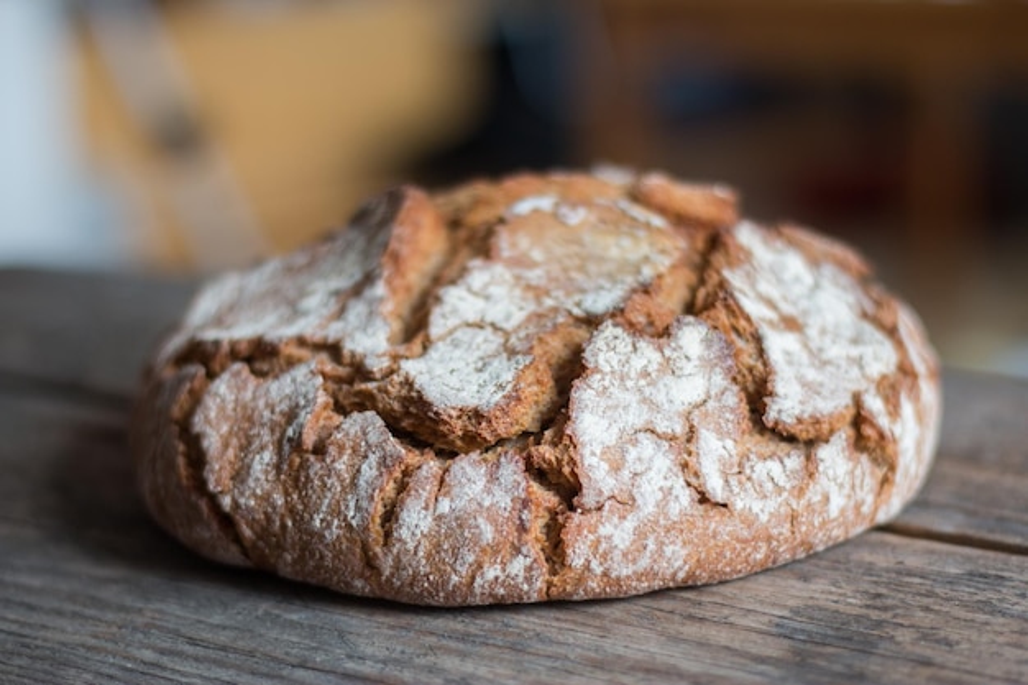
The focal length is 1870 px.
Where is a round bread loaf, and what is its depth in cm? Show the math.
Position in the image: (541, 396)
Opposite edges: (140, 422), (935, 376)
Size in pixels = sqrt((935 - 140)**2 + (422 - 376)**2) = 796 px
Real size ~ 23.0 cm
Depth = focal length * real size / size in pixels = 1870 * 23.0 / 796 = 54.0 cm
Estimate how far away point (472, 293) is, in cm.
55.1
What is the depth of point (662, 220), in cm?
58.4
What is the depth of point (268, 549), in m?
0.54
